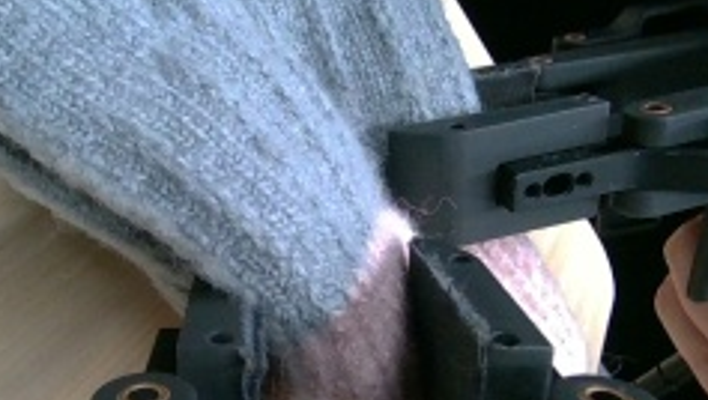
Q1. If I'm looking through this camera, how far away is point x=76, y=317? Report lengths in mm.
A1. Depth: 127 mm.

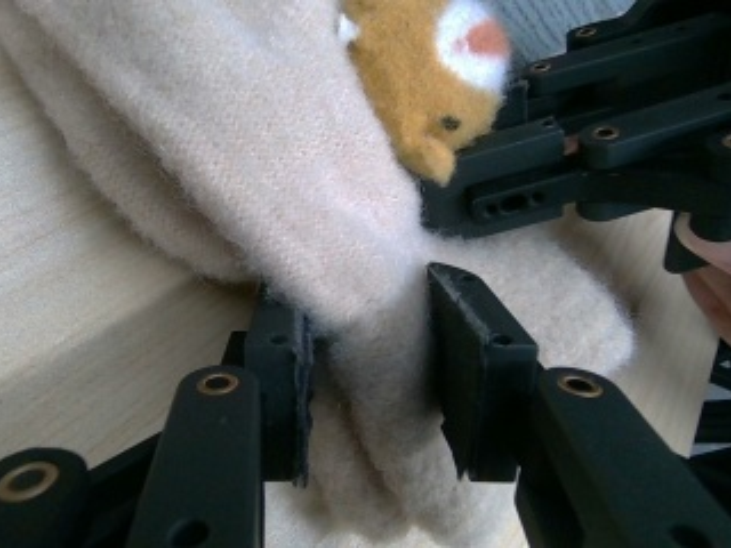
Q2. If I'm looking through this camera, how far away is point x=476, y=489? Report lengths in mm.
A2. Depth: 96 mm.

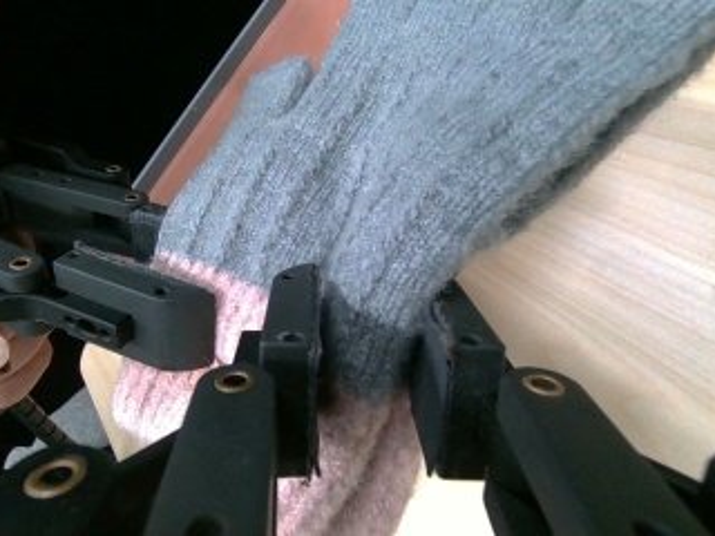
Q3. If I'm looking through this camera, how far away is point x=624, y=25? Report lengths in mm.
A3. Depth: 86 mm.

